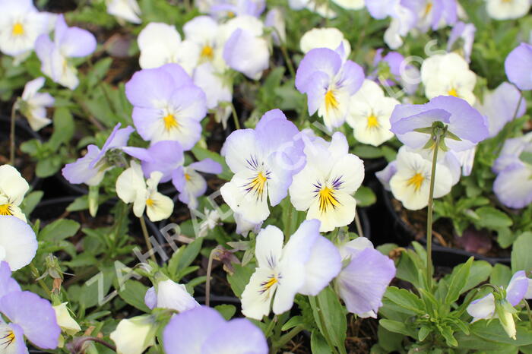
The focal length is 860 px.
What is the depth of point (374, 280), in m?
0.338
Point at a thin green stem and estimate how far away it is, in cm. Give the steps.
Position in the image: (431, 213)
Opposite edges: (428, 289), (438, 129)
Apparent size = √((438 - 428)² + (289 - 129)²) = 160 px
Actual size ≈ 7.1 cm
Depth = focal length · actual size / apparent size = 860 · 7.1 / 160 = 38.2 cm
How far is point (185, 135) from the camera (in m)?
0.447
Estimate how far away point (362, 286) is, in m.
0.339
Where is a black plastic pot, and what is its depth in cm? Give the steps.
Position in the image: (437, 249)
Opposite edges: (382, 194), (508, 264)
Apparent size = √((508 - 382)² + (264 - 194)²) = 144 px
Actual size ≈ 8.2 cm
Depth = focal length · actual size / apparent size = 860 · 8.2 / 144 = 49.0 cm
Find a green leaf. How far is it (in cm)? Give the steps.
Position in the image: (458, 281)
Opposite edges: (448, 303), (470, 257)
Apparent size = √((470 - 448)² + (303 - 257)²) = 51 px
Actual size ≈ 2.3 cm
Depth = focal length · actual size / apparent size = 860 · 2.3 / 51 = 38.8 cm
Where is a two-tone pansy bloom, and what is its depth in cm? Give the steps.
Position in the image: (261, 165)
Opposite edges: (242, 216), (281, 112)
Apparent size = √((281 - 242)² + (216 - 112)²) = 111 px
Actual size ≈ 4.6 cm
Depth = focal length · actual size / apparent size = 860 · 4.6 / 111 = 35.6 cm
